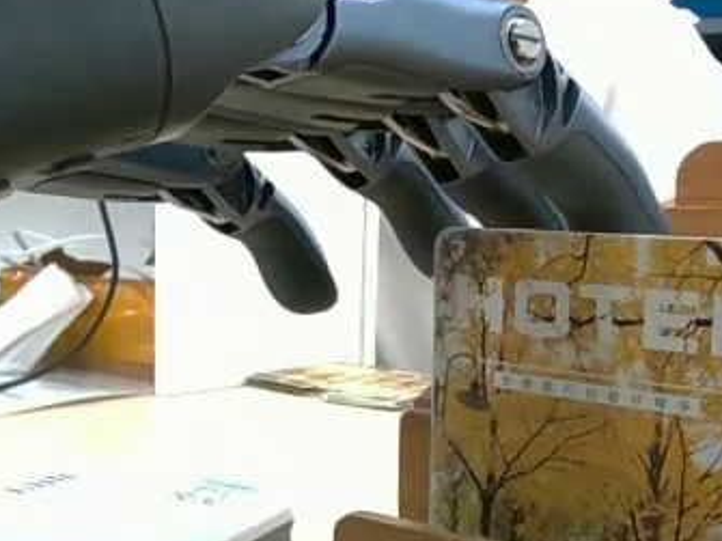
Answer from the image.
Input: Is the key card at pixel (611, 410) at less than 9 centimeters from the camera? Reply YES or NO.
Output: NO.
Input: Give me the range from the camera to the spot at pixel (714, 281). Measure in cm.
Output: Around 11.3 centimeters.
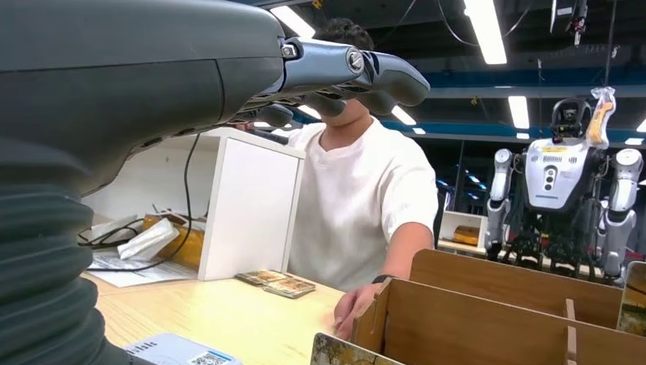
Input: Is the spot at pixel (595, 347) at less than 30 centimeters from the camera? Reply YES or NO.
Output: YES.
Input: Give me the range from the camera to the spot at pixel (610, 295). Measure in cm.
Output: Around 18.5 centimeters.
